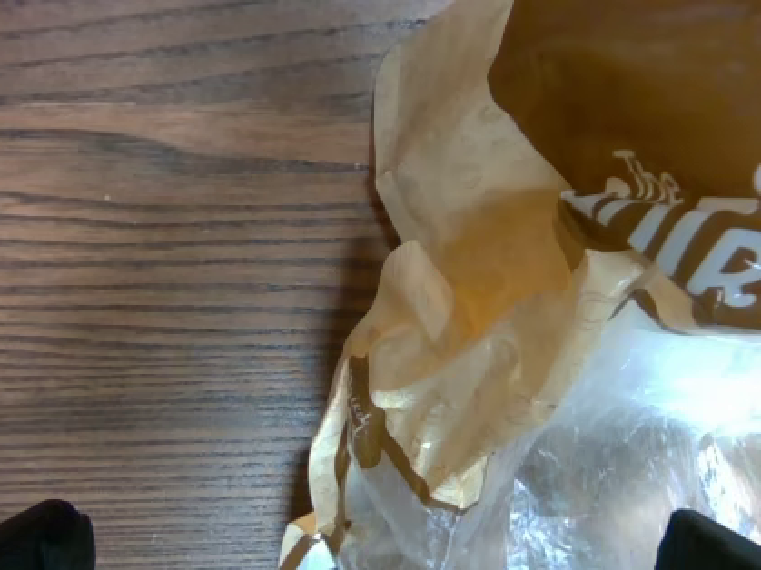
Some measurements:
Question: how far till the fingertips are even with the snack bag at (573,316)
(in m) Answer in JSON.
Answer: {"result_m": 0.009}

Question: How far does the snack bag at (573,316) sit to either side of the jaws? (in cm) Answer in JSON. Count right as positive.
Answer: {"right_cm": 3.1}

